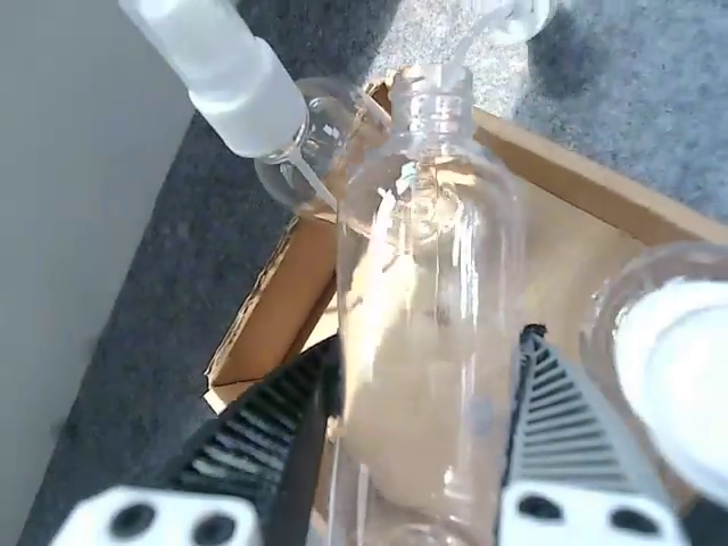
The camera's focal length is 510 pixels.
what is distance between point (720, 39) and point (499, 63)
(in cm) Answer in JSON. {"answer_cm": 7.7}
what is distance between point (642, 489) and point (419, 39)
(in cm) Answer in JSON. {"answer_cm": 20.9}
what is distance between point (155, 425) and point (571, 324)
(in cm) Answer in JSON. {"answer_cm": 23.0}
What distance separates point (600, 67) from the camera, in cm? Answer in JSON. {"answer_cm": 19.4}
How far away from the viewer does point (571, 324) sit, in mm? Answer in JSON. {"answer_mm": 188}
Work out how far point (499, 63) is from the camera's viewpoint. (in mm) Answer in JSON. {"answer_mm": 213}
